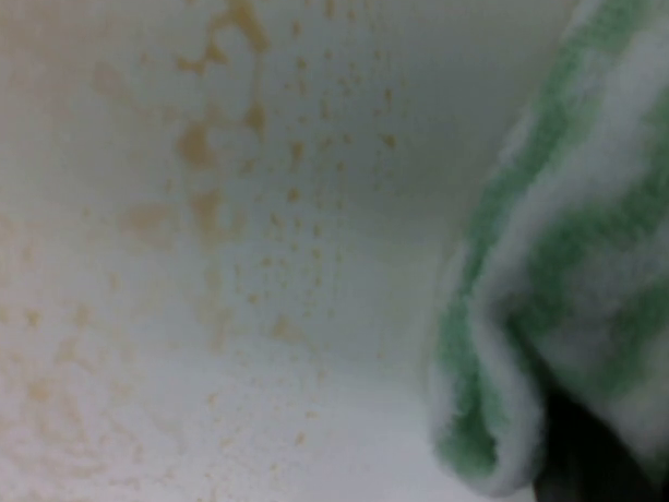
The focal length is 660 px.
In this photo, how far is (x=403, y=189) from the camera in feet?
0.39

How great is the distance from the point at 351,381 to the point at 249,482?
29mm

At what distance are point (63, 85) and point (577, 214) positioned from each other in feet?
0.28

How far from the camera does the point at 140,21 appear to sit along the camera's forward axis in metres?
0.10

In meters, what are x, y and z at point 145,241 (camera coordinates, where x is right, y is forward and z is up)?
(-0.033, 0.115, 0.002)

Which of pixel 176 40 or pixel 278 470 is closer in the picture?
pixel 176 40

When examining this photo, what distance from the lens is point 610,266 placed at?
10.5cm

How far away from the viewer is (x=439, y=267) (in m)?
0.12

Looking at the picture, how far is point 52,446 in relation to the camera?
12.2 cm

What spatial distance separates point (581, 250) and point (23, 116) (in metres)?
0.09

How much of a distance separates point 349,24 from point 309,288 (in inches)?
1.83

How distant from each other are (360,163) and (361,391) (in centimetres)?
4.5

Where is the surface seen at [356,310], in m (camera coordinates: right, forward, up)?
(0.004, 0.124, -0.011)

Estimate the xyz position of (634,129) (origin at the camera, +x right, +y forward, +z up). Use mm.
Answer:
(47, 104, 19)

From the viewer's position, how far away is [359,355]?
5.00 inches

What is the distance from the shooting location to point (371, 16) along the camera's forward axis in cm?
11.1

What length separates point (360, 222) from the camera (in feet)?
0.39

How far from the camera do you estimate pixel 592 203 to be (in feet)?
0.34

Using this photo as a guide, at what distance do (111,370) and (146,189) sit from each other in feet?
0.11
